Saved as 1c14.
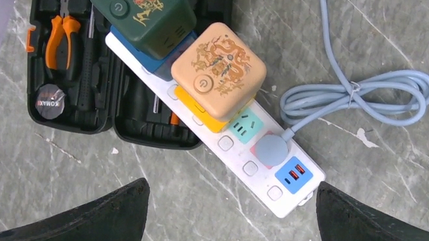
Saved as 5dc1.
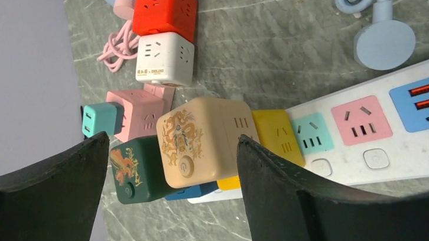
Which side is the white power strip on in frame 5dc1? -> Right
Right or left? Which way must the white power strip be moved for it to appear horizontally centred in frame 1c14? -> Left
